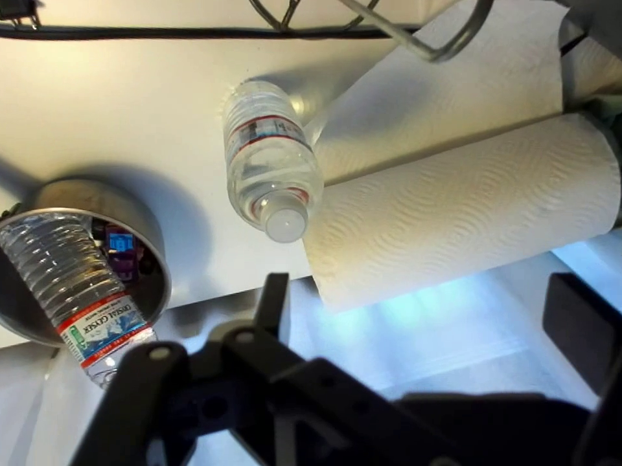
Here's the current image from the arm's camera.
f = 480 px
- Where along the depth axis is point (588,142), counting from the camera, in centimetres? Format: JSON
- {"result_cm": 40.8}
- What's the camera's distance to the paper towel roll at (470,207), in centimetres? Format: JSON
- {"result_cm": 41.6}
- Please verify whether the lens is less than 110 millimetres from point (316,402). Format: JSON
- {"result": true}
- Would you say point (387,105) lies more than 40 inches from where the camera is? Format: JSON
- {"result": false}
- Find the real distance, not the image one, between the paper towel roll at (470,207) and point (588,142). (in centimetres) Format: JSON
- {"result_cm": 11.7}
